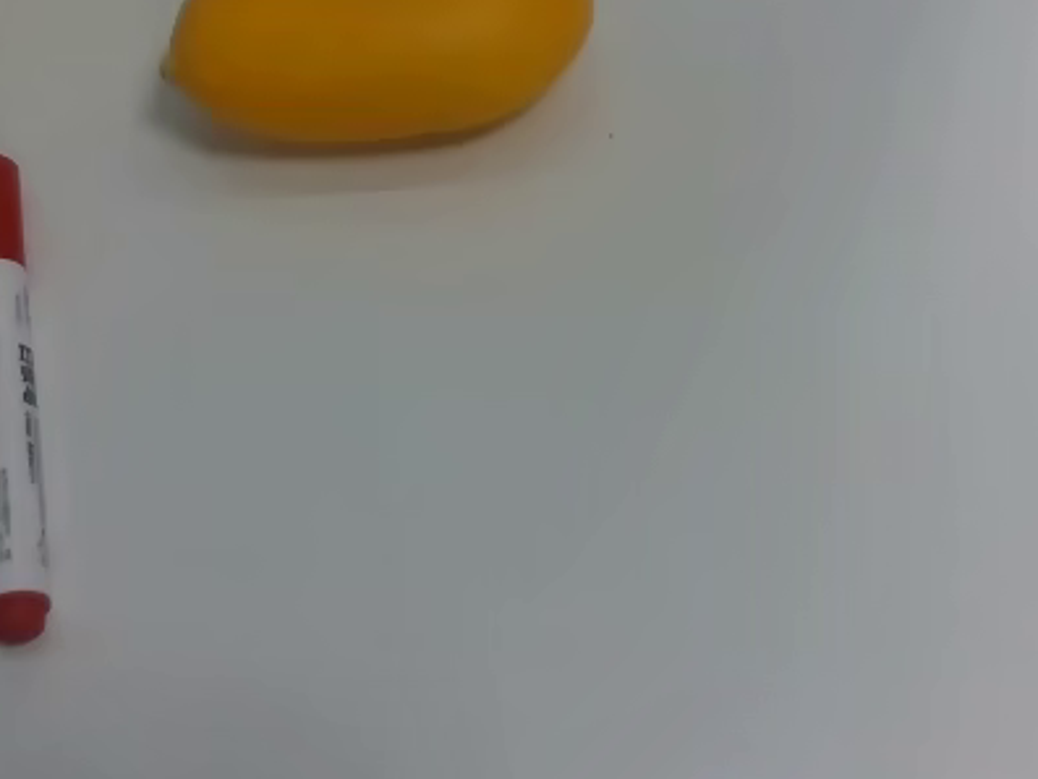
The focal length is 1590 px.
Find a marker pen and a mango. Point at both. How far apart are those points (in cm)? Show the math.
Marker pen: at (9, 508), depth ≈ 40.6 cm
Mango: at (346, 27), depth ≈ 43.9 cm
Gap across the image ≈ 15.1 cm
Depth gap = 43.9 - 40.6 = 3.3 cm
Straight-line distance = √(gap across the image² + depth gap²) = √(15.1² + 3.3²) = 15.5 cm
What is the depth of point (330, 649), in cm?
38.8
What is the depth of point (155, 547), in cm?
40.4
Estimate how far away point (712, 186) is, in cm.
47.4
